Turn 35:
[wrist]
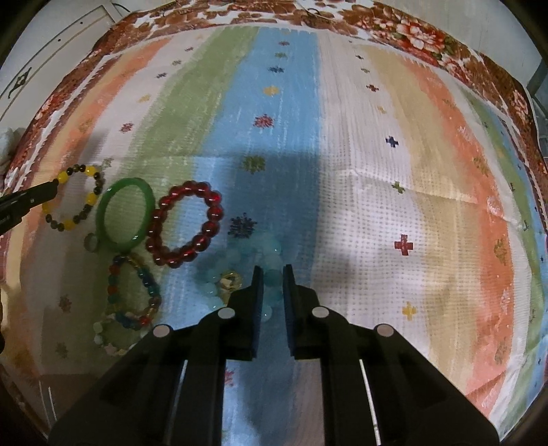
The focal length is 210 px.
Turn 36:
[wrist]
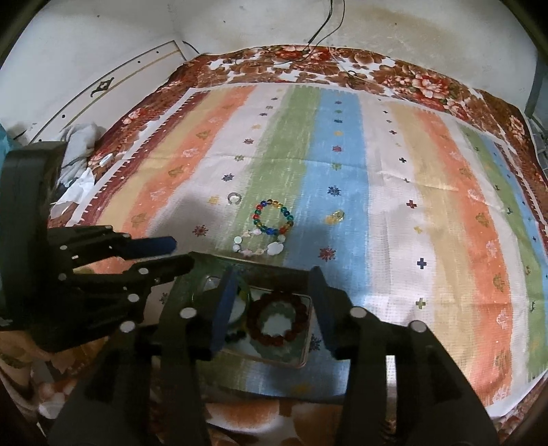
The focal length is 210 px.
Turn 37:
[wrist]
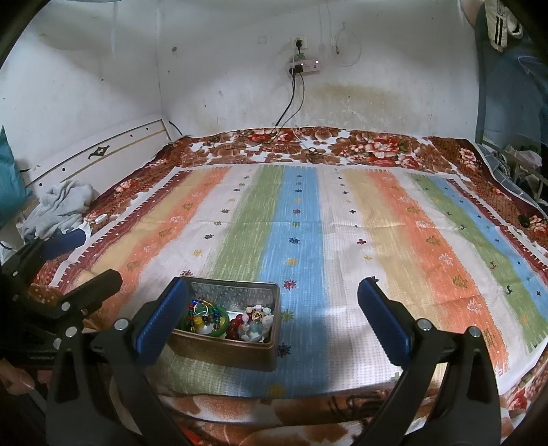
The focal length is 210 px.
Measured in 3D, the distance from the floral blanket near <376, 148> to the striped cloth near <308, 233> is 0.730 meters.
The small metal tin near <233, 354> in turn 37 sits 0.191 meters from the camera.
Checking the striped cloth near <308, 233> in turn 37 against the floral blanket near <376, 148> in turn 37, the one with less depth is the striped cloth.
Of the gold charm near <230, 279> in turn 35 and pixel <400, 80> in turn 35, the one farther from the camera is pixel <400, 80> in turn 35.
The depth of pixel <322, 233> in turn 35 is 0.163 meters.
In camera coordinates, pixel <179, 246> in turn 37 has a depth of 0.433 meters.
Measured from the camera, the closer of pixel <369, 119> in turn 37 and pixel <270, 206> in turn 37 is pixel <270, 206> in turn 37.
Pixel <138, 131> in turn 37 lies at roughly 1.009 meters from the camera.
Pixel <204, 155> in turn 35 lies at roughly 0.190 meters from the camera.
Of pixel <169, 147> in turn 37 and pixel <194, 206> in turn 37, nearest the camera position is pixel <194, 206> in turn 37.
